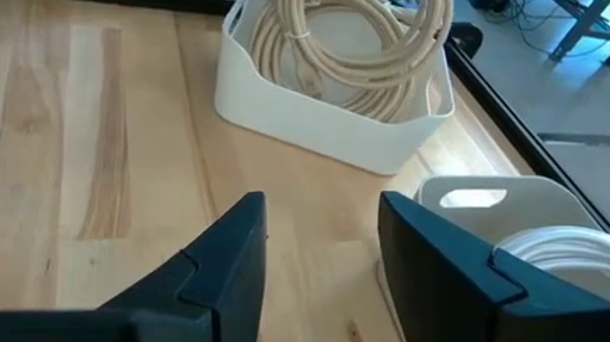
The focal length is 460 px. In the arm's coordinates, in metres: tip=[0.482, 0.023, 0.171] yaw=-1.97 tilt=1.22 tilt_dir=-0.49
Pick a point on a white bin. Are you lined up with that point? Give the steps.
White bin: pixel (258, 105)
Spot straight below the gripper: below the image
Error right in the image ≈ -0.002 m
Error up in the image ≈ 0.230 m
Image right, in the arm's axes = (cos(yaw), sin(yaw)) = (cos(-1.97), sin(-1.97)) = (-0.389, -0.921)
Image up, in the arm's axes = (-sin(yaw), cos(yaw)) = (0.921, -0.389)
Move = error right × image right + error up × image up = -0.002 × (-0.389, -0.921) + 0.230 × (0.921, -0.389) = (0.213, -0.088) m
Goal = tip + move = (0.482, 0.023) + (0.213, -0.088) = (0.695, -0.065) m
Length of the move = √(0.213² + (-0.088)²) = 0.230 m
Lined up (within 0.02 m)? 0.230 ≥ 0.02, so no
